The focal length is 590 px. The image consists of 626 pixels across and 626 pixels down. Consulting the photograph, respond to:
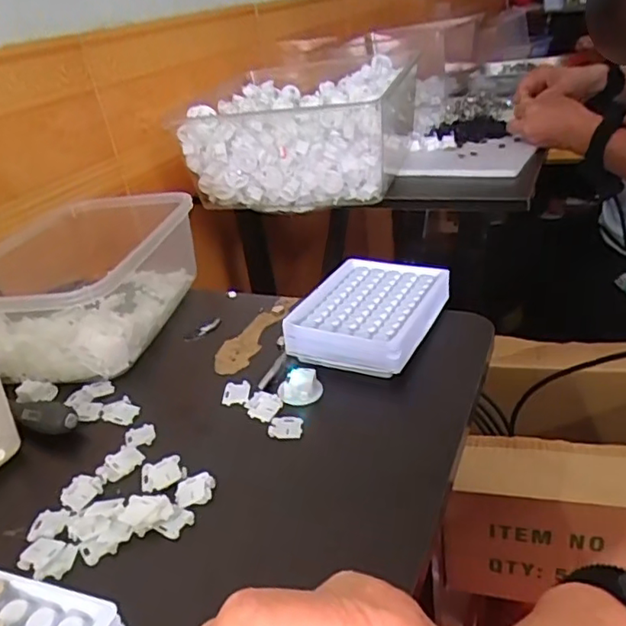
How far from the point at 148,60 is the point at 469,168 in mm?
498

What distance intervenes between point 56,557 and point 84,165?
507mm

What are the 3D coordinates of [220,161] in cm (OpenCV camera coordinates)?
(-12.1, -19.8, 76.9)

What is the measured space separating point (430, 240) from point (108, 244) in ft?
1.48

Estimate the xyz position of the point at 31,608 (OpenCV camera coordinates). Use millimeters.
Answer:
(-122, 128, 256)

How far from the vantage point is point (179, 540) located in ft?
1.12

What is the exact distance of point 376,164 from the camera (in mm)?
718

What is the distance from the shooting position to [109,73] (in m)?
0.89

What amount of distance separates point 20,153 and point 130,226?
0.14 meters

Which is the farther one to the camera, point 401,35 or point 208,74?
point 401,35

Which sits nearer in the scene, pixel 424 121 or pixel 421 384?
pixel 421 384

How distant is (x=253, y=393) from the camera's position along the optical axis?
0.45 m

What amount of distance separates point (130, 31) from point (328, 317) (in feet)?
2.00

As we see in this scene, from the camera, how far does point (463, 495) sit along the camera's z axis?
1.800 ft

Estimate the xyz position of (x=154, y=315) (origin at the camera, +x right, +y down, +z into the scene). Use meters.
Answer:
(-0.145, 0.002, 0.538)

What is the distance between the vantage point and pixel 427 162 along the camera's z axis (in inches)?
35.46

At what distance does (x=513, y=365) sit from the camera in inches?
27.64

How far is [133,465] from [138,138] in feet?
1.81

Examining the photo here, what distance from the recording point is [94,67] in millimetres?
884

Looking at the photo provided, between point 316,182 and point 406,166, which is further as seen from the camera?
point 406,166

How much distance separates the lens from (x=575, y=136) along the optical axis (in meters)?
0.89

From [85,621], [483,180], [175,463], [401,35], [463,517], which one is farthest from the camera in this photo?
[401,35]

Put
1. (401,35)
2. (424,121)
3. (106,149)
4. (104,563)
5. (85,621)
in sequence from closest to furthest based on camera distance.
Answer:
1. (85,621)
2. (104,563)
3. (106,149)
4. (424,121)
5. (401,35)
